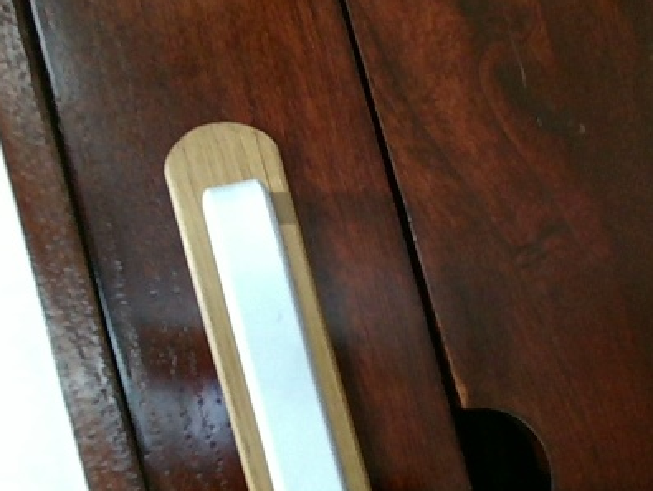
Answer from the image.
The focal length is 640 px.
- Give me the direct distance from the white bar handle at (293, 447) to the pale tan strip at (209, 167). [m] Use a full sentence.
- The distance separating the white bar handle at (293, 447) and the pale tan strip at (209, 167) is roughly 0.077 m.
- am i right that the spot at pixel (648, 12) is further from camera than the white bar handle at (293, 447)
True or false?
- True
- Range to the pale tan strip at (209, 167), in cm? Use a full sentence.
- The z-distance from the camera to the pale tan strip at (209, 167) is 17.2 cm.
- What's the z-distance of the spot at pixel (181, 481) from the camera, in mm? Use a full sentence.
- The camera sees the spot at pixel (181, 481) at a depth of 162 mm.
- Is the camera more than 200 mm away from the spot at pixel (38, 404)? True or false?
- False
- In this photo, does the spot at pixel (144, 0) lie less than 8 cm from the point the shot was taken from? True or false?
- False
